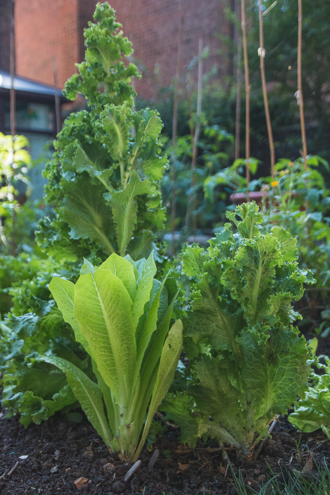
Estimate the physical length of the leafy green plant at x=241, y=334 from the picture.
366 mm.
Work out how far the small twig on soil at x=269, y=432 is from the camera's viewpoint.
950 mm.
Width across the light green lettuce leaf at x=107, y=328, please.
72 mm.
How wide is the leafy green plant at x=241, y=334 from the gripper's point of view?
189 mm.
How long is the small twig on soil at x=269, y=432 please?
85 mm.
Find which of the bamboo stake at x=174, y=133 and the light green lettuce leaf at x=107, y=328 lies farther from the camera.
The bamboo stake.
